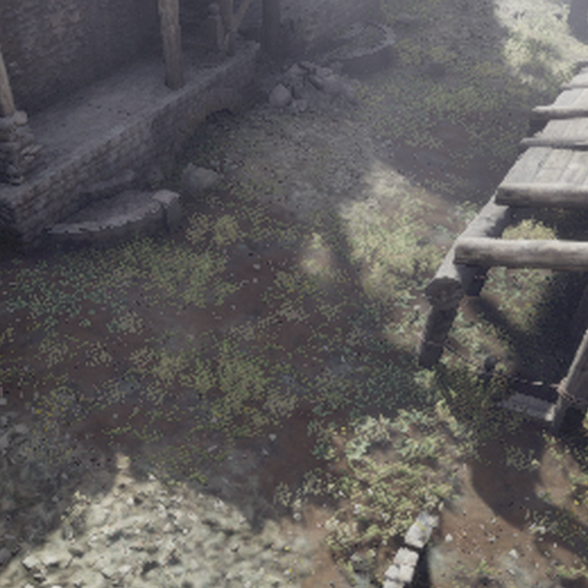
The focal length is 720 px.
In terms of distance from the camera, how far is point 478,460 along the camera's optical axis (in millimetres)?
11103

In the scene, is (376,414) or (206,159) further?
(206,159)

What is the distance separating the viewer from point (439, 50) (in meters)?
22.7

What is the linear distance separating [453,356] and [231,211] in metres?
5.46

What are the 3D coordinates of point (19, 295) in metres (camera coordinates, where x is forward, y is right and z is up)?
(12.43, -4.86, 0.01)

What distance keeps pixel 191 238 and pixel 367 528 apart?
6.53 metres

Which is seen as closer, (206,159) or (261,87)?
(206,159)

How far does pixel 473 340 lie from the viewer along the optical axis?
13.2 metres

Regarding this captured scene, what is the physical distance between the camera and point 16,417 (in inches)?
417

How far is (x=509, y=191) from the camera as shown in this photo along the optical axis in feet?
42.6

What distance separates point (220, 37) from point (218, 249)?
639 cm

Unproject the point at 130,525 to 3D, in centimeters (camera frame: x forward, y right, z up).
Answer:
(965, -219, -301)

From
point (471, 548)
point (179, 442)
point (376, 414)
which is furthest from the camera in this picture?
point (376, 414)

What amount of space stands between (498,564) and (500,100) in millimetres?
14675

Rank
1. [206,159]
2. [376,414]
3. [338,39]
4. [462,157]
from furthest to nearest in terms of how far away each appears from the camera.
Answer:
1. [338,39]
2. [462,157]
3. [206,159]
4. [376,414]

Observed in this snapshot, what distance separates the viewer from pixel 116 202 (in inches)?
563

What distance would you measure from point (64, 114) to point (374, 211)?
7230mm

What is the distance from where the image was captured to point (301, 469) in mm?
10728

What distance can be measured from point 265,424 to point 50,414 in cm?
322

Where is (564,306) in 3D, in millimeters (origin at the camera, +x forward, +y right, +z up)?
(14127, 5032, -170)

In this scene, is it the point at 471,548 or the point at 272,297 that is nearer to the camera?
the point at 471,548

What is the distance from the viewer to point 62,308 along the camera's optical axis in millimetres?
12267

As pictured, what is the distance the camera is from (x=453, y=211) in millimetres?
16694
